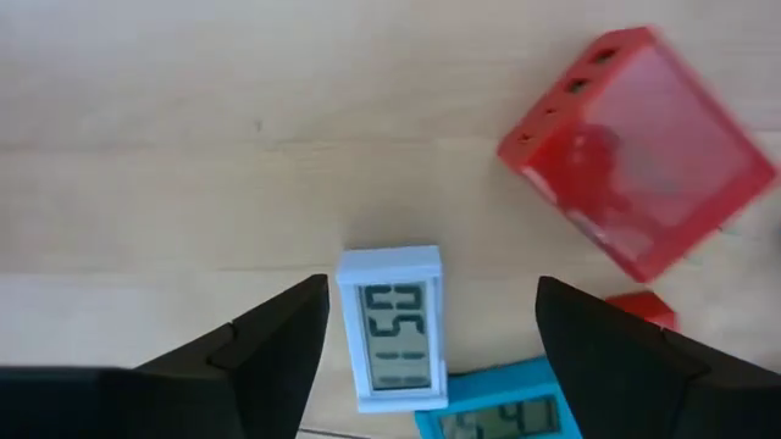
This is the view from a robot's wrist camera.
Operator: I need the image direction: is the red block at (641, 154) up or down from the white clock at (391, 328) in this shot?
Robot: Up
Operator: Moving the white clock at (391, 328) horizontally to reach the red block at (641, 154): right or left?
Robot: Right
